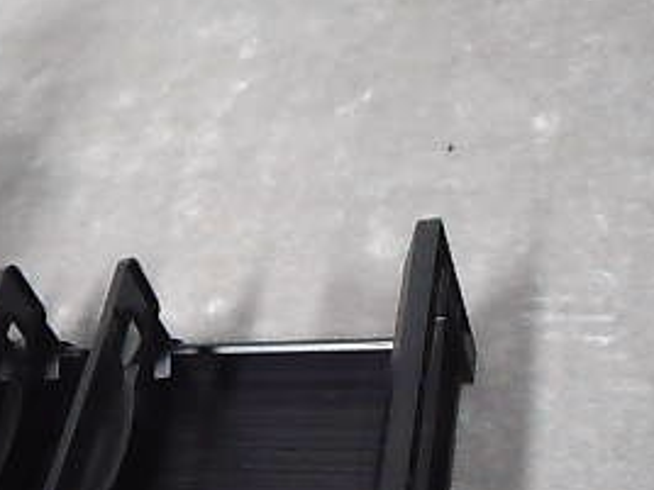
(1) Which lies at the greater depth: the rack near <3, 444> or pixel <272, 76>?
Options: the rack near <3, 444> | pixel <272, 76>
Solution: pixel <272, 76>
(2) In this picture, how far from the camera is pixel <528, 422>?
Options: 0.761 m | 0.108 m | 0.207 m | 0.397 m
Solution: 0.397 m
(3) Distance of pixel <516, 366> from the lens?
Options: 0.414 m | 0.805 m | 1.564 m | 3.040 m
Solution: 0.414 m
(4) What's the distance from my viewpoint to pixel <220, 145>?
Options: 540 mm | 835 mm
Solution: 540 mm
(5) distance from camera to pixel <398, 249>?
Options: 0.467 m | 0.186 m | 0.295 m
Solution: 0.467 m
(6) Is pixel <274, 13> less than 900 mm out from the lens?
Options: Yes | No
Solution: Yes
